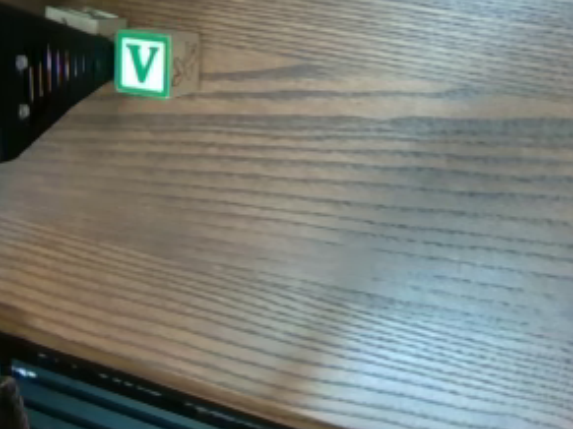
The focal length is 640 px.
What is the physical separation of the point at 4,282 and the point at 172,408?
0.462 ft

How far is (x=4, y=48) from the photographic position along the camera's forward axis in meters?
0.246

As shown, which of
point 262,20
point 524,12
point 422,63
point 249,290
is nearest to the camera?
point 524,12

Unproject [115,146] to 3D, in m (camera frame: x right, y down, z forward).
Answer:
(-0.096, -0.038, 0.359)

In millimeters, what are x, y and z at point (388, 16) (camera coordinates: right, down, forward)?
(47, -90, 285)

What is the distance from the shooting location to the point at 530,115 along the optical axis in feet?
0.906

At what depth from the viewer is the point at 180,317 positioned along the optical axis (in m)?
0.379

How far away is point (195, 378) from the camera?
0.388m

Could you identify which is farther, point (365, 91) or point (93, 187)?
point (93, 187)

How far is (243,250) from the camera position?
1.146ft

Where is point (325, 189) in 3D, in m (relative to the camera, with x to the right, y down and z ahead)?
(0.020, -0.013, 0.322)

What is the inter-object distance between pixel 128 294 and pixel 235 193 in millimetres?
100

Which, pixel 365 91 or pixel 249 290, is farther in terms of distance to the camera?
pixel 249 290

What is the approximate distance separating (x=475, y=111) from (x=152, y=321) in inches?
8.79

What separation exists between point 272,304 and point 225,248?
0.130 ft

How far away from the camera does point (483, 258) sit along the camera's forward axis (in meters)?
0.304

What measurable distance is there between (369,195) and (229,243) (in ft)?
0.277

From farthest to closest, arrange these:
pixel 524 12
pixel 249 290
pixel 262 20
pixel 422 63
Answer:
pixel 249 290 > pixel 262 20 > pixel 422 63 > pixel 524 12

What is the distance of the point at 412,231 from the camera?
1.024 ft

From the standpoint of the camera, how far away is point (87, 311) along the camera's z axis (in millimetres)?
402

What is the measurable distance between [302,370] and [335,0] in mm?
198

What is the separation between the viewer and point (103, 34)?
311 millimetres

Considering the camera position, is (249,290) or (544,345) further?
(249,290)
